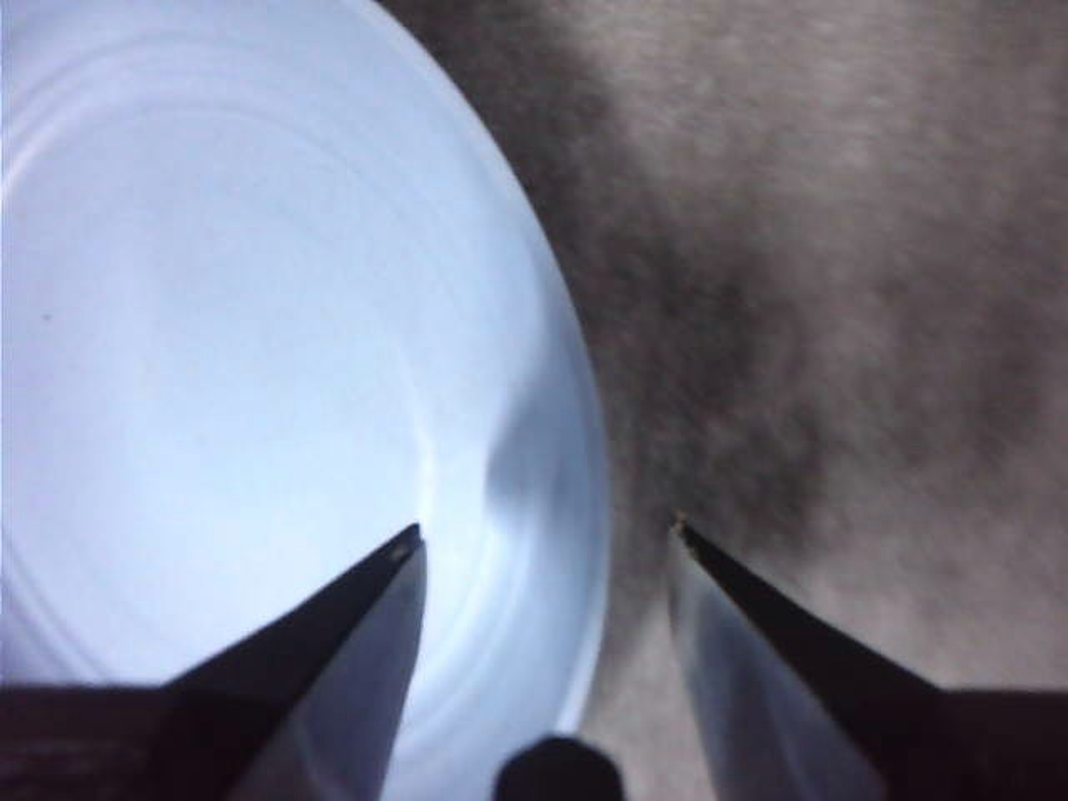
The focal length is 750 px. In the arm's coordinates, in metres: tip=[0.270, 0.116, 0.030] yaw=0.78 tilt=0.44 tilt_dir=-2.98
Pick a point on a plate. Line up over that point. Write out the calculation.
Plate: pixel (294, 341)
Going straight down, the gripper lands at: (585, 547)
Gap right in the picture ≈ -0.057 m
Gap up in the picture ≈ 0.037 m
Picture right, in the arm's axes = (cos(yaw), sin(yaw)) = (cos(0.78), sin(0.78)) = (0.711, 0.703)
Picture up, in the arm's axes = (-sin(yaw), cos(yaw)) = (-0.703, 0.711)
Move = gap right × picture right + gap up × picture up = -0.057 × (0.711, 0.703) + 0.037 × (-0.703, 0.711) = (-0.067, -0.014) m
Target = tip + move = (0.270, 0.116) + (-0.067, -0.014) = (0.203, 0.102) m
Length of the move = √((-0.067)² + (-0.014)²) = 0.068 m
Lined up before the move (within 0.02 m)? 0.068 ≥ 0.02, so no
